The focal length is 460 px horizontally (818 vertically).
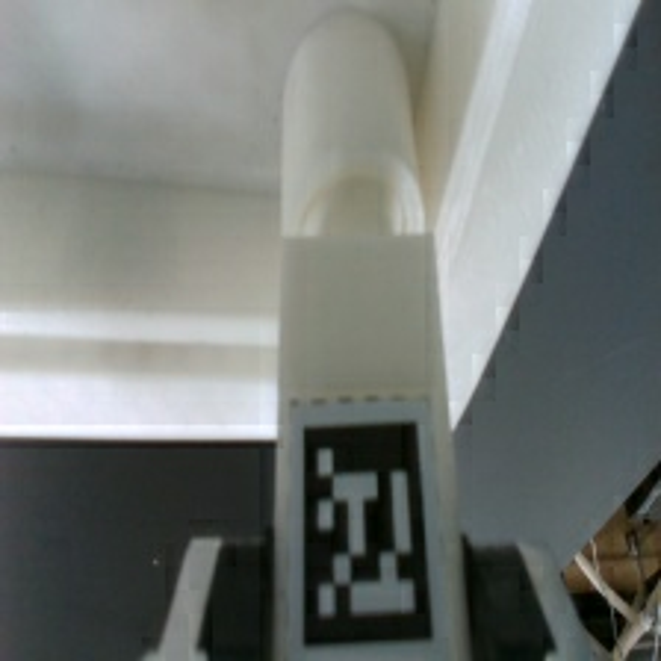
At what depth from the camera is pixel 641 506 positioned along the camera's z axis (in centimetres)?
93.7

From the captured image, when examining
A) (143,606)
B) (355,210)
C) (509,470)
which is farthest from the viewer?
(143,606)

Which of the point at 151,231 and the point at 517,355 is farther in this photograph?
the point at 517,355

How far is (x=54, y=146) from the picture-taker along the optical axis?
125mm

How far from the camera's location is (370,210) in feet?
0.302

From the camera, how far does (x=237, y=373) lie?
13.4cm

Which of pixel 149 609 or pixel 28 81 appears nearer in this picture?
pixel 28 81

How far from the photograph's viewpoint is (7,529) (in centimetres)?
23.3

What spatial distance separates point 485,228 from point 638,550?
259.3 cm

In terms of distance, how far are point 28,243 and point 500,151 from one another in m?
0.119

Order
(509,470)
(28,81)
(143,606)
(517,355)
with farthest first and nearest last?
(143,606), (509,470), (517,355), (28,81)

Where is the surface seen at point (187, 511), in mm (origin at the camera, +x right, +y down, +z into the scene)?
(-76, 54, 239)

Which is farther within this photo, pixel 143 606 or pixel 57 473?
pixel 143 606

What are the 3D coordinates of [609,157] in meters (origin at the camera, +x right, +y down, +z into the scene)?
(0.085, -0.029, 0.145)

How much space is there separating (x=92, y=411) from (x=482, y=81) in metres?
0.117

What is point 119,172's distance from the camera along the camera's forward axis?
13.2 cm

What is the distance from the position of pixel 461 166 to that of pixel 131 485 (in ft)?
0.597

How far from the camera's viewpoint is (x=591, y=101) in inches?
3.81

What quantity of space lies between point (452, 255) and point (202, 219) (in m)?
0.070

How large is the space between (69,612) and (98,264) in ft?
0.753

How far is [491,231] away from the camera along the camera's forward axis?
11.3cm

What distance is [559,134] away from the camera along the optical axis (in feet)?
0.330

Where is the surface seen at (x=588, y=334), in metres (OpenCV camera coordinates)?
(0.102, 0.002, 0.189)
